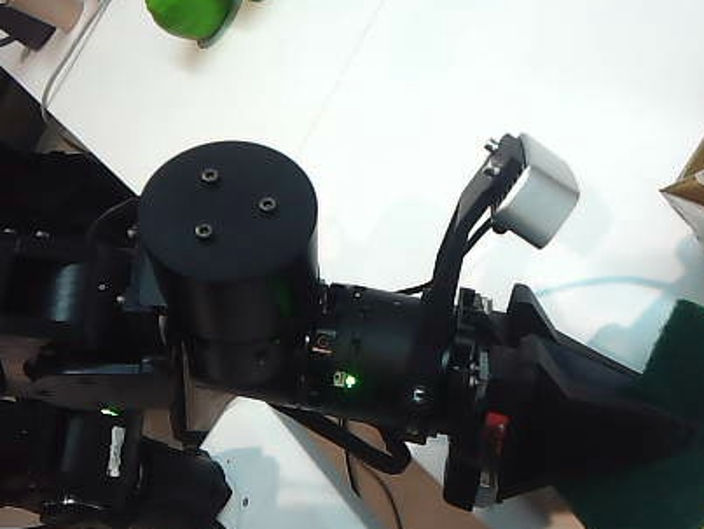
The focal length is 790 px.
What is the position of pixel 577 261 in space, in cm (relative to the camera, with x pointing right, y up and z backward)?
(11.4, 0.2, -40.5)

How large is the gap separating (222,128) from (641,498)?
549mm

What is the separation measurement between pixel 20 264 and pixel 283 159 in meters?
0.117

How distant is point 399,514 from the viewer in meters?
1.419

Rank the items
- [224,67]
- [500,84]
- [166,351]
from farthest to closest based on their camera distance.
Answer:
[224,67]
[500,84]
[166,351]

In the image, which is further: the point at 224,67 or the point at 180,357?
the point at 224,67

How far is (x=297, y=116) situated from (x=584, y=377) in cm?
40.2

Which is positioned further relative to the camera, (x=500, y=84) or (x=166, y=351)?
(x=500, y=84)

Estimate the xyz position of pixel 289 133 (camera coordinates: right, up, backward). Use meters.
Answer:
(-0.052, 0.107, -0.660)

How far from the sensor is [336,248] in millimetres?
556

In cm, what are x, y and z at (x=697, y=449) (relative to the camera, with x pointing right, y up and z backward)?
(13.2, -7.1, -30.1)

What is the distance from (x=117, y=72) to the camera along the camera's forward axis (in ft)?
3.375

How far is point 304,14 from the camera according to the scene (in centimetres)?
71.6

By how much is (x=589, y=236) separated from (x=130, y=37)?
0.797 m

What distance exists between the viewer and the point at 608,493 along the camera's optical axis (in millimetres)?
316

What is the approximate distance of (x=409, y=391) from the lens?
0.300 m

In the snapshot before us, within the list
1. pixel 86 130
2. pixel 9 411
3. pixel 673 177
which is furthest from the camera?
pixel 86 130

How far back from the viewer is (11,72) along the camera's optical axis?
1.448 m

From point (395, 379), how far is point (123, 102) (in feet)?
2.538

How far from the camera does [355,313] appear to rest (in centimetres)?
30.9

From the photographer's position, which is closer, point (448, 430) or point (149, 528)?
point (448, 430)

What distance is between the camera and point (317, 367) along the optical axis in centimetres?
30.9

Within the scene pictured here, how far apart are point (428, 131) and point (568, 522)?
10.74 inches
